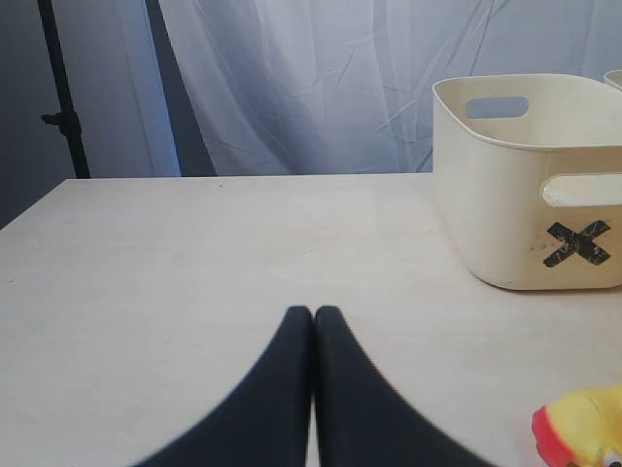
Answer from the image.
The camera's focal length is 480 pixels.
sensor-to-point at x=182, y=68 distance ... 91.1 cm.
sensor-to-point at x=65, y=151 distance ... 89.5 cm.
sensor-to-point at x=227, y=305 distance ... 43.8 cm.
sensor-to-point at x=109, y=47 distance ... 100.2 cm.
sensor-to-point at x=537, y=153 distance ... 35.8 cm.
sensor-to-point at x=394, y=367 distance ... 36.4 cm.
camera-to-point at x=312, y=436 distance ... 30.4 cm.
